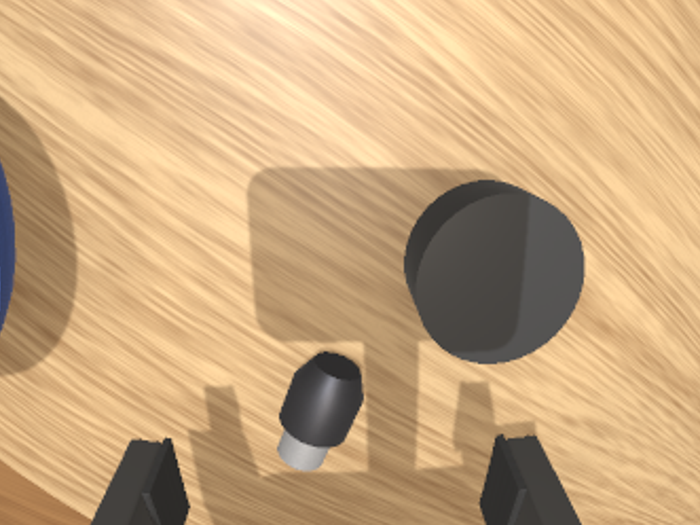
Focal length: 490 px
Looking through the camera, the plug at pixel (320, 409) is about 11.6cm away.
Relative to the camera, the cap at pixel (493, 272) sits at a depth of 10.7cm.
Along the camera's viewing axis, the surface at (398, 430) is 14.2cm out.
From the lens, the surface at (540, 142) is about 11.6cm away.
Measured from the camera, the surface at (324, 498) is 15.1cm away.
